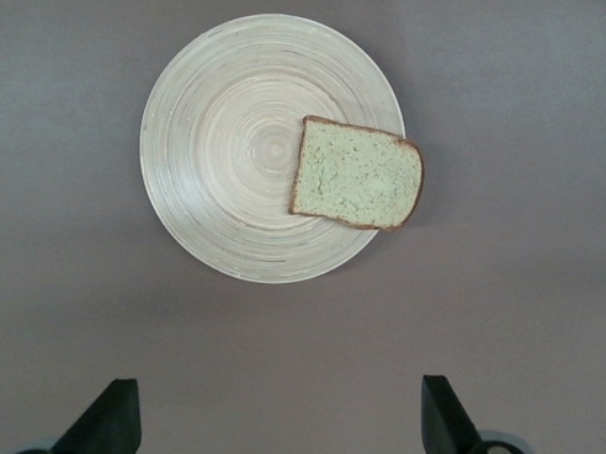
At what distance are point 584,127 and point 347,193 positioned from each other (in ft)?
0.946

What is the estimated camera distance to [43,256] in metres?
0.611

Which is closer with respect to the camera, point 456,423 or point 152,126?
point 456,423

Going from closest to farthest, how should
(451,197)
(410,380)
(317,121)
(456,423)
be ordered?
(456,423) → (317,121) → (451,197) → (410,380)

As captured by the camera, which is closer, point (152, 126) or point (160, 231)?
point (152, 126)

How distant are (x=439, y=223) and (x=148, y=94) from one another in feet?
1.256

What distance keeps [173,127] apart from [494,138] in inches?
14.73

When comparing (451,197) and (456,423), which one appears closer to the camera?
(456,423)

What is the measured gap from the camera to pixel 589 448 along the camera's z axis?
0.615 meters

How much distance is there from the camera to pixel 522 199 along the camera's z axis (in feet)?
1.841

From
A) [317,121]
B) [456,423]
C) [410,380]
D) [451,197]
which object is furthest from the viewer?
[410,380]

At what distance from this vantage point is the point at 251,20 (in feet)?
1.672

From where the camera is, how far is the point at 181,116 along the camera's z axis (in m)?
0.546

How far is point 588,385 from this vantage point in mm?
599

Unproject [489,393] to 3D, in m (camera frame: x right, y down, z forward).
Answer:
(0.238, 0.211, 0.609)

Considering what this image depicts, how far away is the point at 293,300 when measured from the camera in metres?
0.605

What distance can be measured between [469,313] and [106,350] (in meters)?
0.467

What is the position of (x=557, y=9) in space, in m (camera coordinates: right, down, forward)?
(0.287, -0.246, 0.518)

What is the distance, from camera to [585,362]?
594 mm

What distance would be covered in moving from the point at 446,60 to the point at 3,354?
67.4 cm

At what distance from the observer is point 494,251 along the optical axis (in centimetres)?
57.5

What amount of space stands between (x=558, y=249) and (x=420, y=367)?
0.223 metres

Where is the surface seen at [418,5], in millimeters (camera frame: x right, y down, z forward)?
(131, -253, 529)
